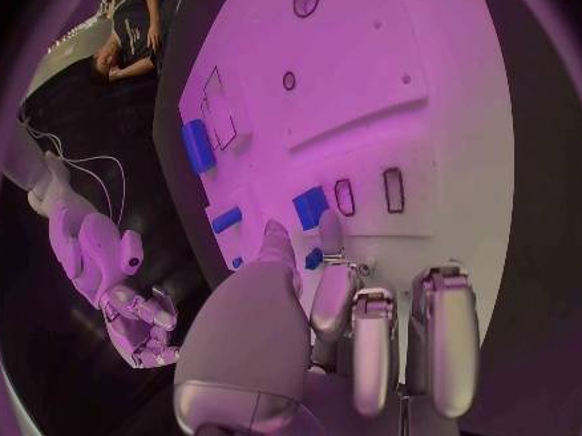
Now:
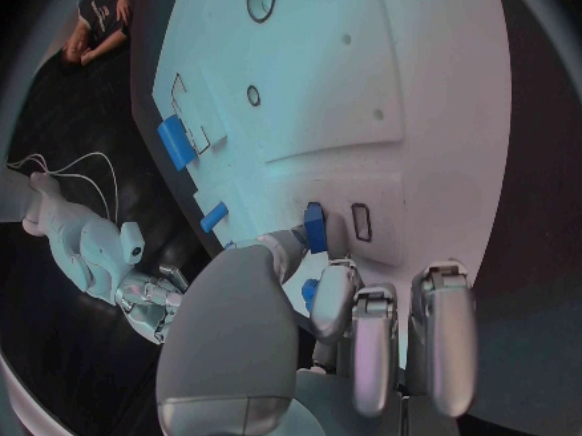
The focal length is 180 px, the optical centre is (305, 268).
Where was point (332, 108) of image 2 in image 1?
[365, 79]
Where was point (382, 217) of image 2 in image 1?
[415, 179]
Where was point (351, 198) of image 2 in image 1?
[383, 164]
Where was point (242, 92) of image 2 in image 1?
[278, 80]
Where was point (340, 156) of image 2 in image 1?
[370, 127]
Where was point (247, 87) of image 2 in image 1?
[284, 74]
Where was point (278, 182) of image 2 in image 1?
[303, 169]
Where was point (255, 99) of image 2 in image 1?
[290, 83]
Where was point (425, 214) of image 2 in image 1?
[455, 172]
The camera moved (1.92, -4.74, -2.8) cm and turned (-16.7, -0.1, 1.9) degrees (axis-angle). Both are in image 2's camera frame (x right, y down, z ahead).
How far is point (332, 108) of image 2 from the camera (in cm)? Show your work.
In image 1: (365, 79)
Lens distortion: too large to triangulate
Estimated depth ≈ 8.2 cm
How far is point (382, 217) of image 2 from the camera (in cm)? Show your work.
In image 1: (415, 179)
Lens distortion: too large to triangulate
Estimated depth ≈ 10.7 cm
